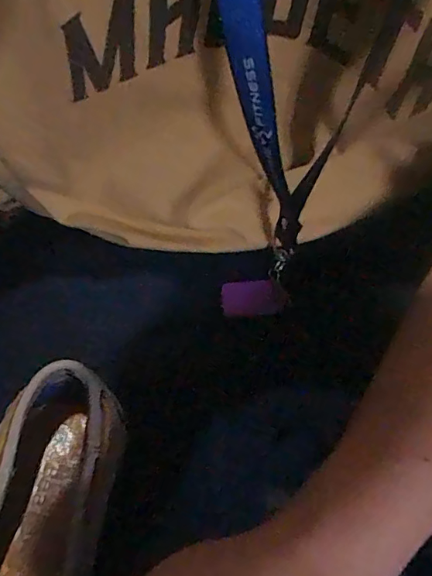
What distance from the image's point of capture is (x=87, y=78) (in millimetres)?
232

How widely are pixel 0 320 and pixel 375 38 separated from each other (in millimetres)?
302

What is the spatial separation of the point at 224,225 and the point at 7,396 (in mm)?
192

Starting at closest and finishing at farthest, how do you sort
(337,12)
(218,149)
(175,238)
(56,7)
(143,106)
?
(56,7) < (337,12) < (143,106) < (218,149) < (175,238)

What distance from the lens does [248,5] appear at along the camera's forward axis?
189 mm

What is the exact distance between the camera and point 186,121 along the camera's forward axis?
0.268 meters

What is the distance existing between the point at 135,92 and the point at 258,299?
16.4 cm

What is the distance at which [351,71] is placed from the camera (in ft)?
0.788

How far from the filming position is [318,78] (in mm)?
250

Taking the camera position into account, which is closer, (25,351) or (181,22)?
(181,22)

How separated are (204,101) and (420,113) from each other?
0.115 m

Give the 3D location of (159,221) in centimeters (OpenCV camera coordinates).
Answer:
(-4.1, -4.8, 32.7)

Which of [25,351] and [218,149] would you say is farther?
[25,351]

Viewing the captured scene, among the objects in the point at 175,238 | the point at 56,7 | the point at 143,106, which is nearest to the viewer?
the point at 56,7

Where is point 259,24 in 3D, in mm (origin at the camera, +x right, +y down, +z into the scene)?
(18, -111, 194)

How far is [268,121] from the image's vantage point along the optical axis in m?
0.230

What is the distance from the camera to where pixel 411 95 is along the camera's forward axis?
22.9 centimetres

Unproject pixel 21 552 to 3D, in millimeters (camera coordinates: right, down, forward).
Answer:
(-97, 132, 230)

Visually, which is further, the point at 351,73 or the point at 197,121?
the point at 197,121

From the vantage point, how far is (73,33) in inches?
8.19

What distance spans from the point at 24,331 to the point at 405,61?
0.975ft

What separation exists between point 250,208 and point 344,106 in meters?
0.093

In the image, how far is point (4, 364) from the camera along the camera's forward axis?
326 millimetres
